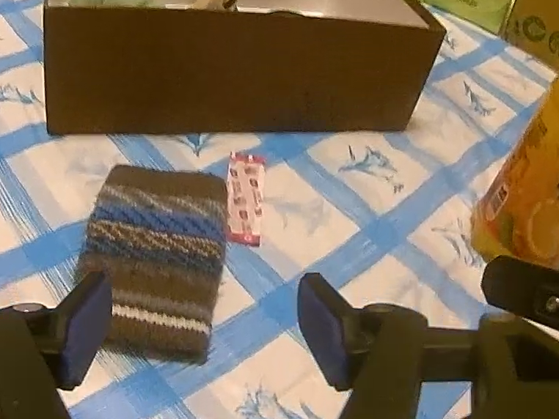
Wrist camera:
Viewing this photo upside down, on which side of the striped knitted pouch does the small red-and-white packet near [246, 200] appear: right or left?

left

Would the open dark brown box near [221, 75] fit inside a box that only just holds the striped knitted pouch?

no

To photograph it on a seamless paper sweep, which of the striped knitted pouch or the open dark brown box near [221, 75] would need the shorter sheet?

the striped knitted pouch

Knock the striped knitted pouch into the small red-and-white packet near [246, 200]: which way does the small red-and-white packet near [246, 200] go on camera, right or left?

right

